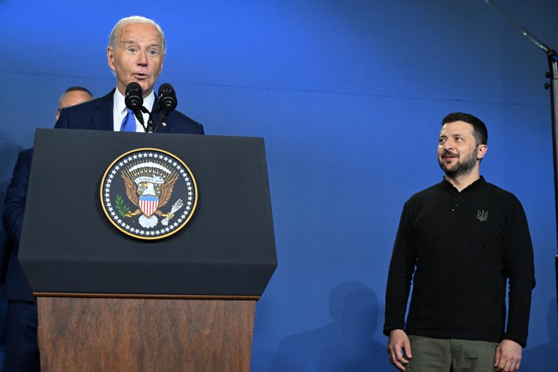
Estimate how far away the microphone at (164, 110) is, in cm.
514.3
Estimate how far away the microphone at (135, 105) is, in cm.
506.4
